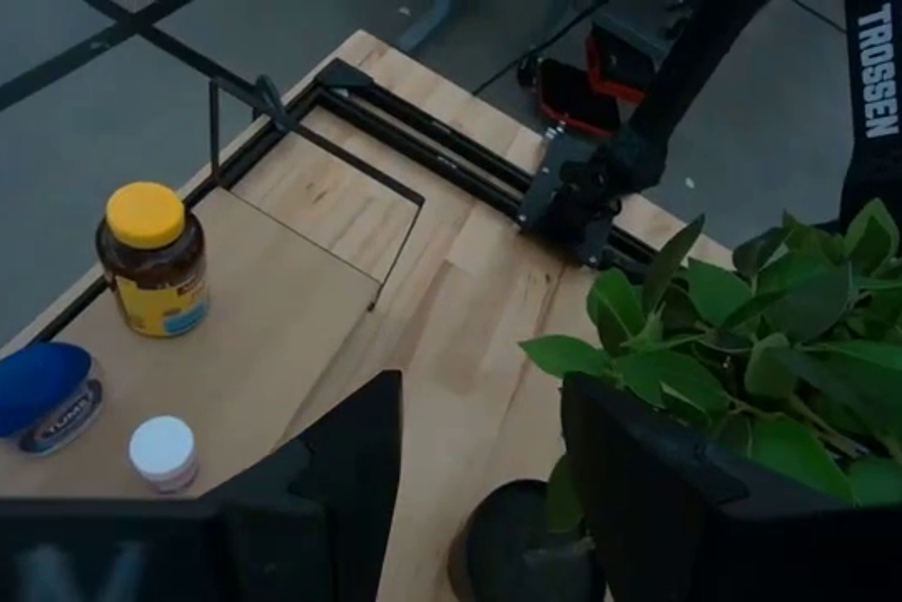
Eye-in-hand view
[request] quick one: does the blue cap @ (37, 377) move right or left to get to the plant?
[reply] right
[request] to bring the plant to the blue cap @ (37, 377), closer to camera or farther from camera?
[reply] farther
